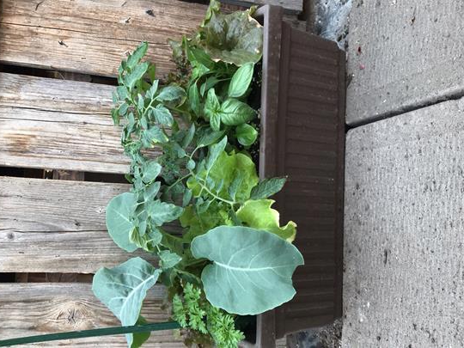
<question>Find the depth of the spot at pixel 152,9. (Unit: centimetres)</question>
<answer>about 124.4 centimetres</answer>
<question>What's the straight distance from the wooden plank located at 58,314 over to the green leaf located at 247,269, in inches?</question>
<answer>about 14.9 inches</answer>
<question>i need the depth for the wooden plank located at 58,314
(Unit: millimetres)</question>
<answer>about 1163 millimetres</answer>
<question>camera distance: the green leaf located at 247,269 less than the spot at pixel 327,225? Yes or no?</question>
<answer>yes</answer>
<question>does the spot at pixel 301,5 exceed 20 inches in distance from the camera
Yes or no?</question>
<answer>yes</answer>
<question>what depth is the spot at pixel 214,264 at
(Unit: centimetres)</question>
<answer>about 103.1 centimetres</answer>
